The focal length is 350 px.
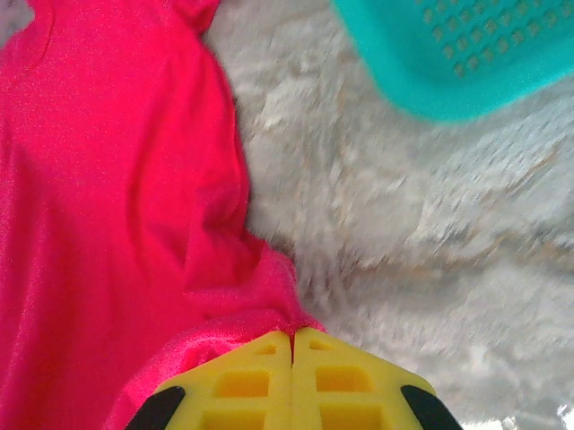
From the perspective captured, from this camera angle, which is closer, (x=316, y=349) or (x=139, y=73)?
(x=316, y=349)

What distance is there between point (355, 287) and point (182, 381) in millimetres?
204

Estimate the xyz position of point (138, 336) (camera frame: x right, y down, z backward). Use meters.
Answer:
(-0.134, 0.108, -0.311)

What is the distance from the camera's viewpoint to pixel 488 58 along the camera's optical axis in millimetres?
220

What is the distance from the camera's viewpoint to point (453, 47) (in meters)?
0.23

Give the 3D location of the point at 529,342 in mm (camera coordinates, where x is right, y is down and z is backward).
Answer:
(149, 79, -213)

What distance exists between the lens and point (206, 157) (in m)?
0.30

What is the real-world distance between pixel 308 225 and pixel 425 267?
3.52 inches

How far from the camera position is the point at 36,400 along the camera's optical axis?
325 mm

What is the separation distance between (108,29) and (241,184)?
228mm

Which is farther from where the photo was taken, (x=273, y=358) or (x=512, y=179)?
(x=512, y=179)

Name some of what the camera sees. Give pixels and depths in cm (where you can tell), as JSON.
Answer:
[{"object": "t-shirt", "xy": [108, 179], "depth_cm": 33.9}, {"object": "basket", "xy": [421, 73]}]

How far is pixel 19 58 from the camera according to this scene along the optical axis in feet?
1.31

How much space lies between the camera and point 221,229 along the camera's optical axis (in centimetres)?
28.1

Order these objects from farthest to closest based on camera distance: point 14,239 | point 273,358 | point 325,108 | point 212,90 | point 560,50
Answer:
point 14,239, point 212,90, point 325,108, point 560,50, point 273,358

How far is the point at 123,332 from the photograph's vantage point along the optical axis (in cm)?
31.8

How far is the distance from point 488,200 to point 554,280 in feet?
0.20

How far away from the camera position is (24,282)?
352mm
